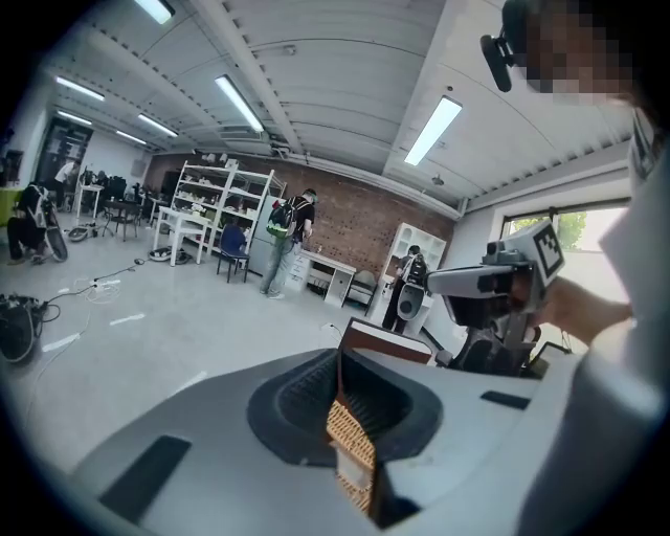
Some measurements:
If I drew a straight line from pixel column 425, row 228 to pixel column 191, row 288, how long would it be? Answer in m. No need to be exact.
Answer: roughly 4.2 m
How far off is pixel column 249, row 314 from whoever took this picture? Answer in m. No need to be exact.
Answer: Roughly 1.6 m from the viewpoint.
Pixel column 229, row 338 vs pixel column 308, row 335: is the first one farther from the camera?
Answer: No.
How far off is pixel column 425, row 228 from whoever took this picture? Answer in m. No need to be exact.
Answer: Looks like 3.2 m.
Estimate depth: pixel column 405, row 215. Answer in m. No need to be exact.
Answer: 3.2 m from the camera.
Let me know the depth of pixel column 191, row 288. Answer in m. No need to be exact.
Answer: I'd say 1.5 m.
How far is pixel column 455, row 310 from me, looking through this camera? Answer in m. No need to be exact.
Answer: About 0.2 m from the camera.
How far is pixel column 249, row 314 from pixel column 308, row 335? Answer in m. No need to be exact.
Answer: That's roughly 0.7 m.
